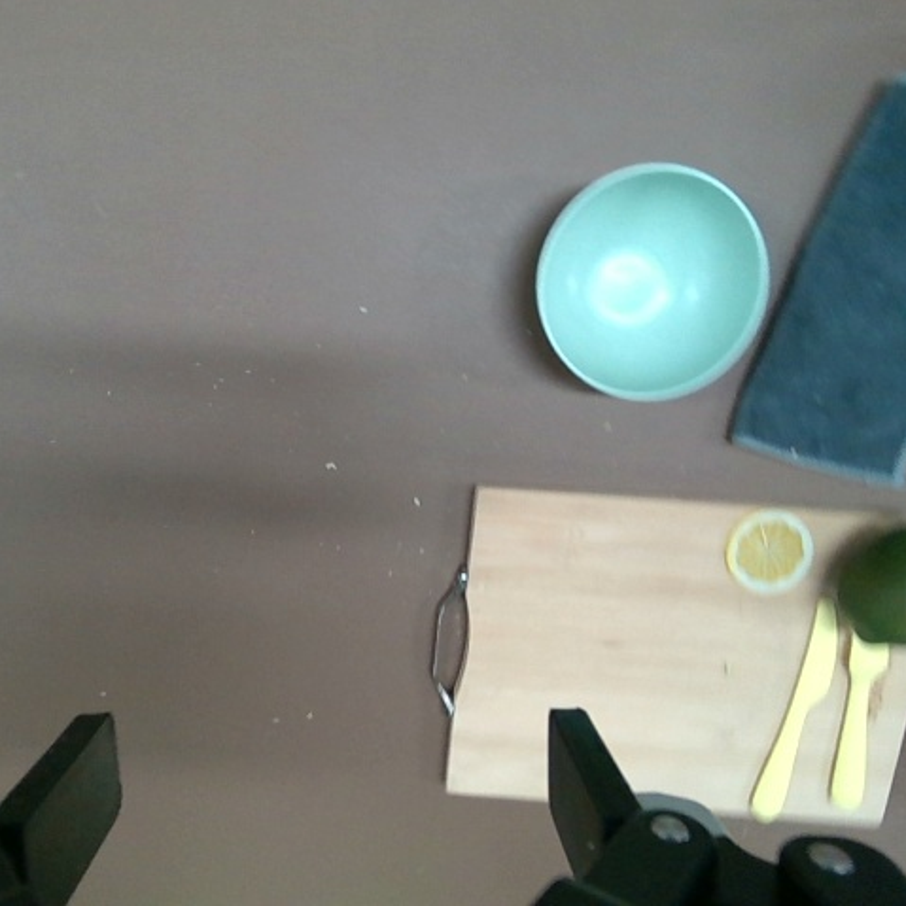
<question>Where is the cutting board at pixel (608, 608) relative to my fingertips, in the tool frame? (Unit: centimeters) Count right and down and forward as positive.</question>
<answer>(17.3, 8.8, 34.0)</answer>
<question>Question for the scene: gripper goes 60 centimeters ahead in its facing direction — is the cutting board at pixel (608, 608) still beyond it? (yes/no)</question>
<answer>No</answer>
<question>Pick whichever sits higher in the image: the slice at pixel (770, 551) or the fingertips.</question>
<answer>The slice at pixel (770, 551)</answer>
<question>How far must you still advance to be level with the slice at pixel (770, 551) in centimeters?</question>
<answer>33.0</answer>
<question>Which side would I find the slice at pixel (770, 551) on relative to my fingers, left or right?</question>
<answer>right</answer>
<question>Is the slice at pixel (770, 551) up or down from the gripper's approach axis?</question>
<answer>down</answer>
